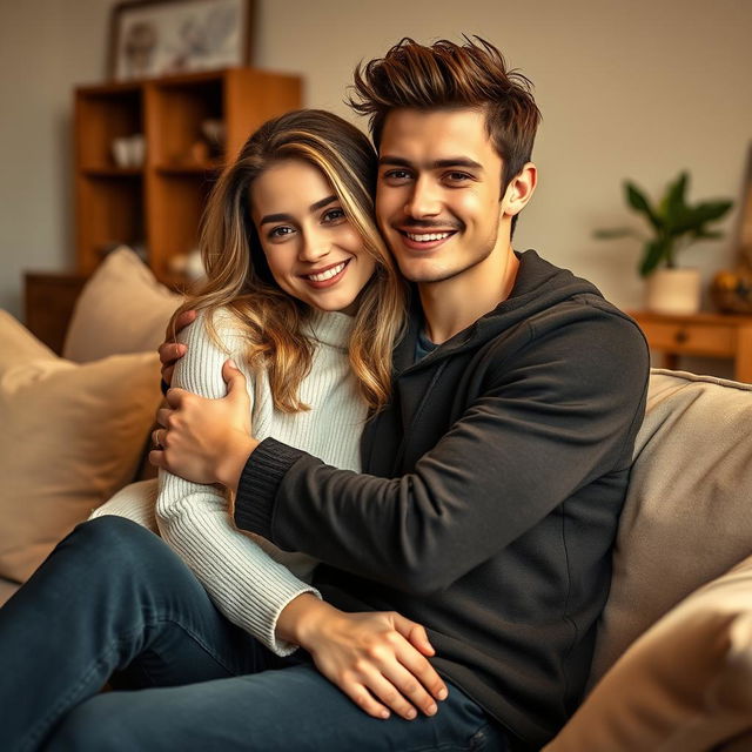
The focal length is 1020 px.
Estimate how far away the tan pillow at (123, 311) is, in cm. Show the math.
Edge pixels: (131, 249), (74, 361)
Real size ≈ 29.9 cm
Size in pixels = √((131 - 74)² + (361 - 249)²) = 126 px
Depth = focal length · real size / size in pixels = 1020 · 29.9 / 126 = 242.0 cm
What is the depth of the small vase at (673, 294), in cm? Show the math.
Edge pixels: (646, 291), (701, 291)
Real size ≈ 18.8 cm
Size in pixels = 701 - 646 = 55 px
Depth = focal length · real size / size in pixels = 1020 · 18.8 / 55 = 348.7 cm
